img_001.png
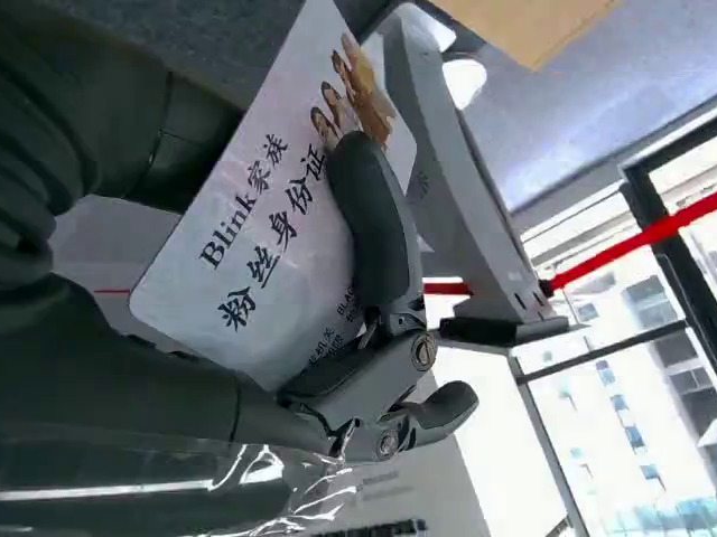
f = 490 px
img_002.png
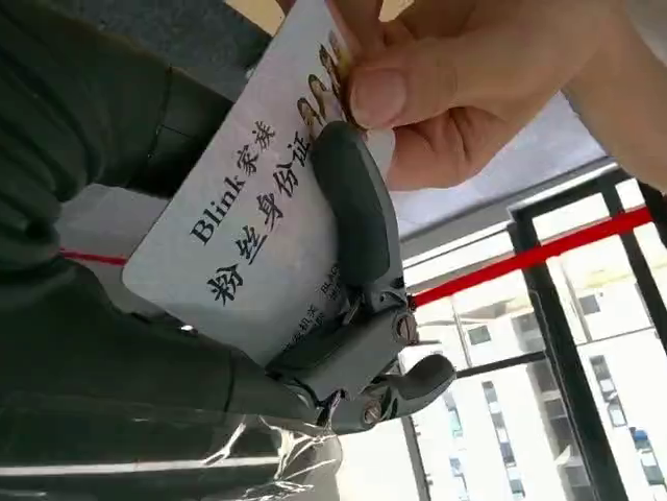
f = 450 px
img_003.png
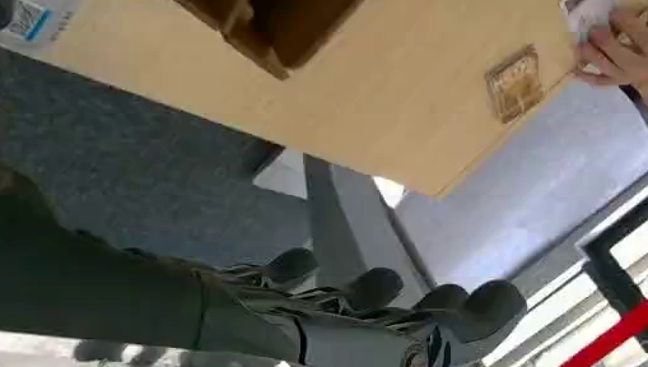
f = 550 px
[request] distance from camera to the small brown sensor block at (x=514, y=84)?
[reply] Looks like 0.53 m.
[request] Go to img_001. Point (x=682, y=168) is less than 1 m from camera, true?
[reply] Nope
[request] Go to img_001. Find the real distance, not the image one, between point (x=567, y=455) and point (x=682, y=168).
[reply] Approximately 2.18 m.
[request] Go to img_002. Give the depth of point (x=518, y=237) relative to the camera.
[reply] About 3.42 m from the camera.
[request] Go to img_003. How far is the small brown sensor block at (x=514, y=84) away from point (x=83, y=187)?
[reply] Approximately 1.22 m.
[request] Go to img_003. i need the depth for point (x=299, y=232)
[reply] Looks like 2.02 m.
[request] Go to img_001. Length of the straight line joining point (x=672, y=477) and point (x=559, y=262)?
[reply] approx 1.63 m
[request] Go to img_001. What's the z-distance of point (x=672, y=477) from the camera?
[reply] Somewhere near 3.02 m.
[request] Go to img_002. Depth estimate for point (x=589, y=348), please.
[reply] About 2.94 m from the camera.
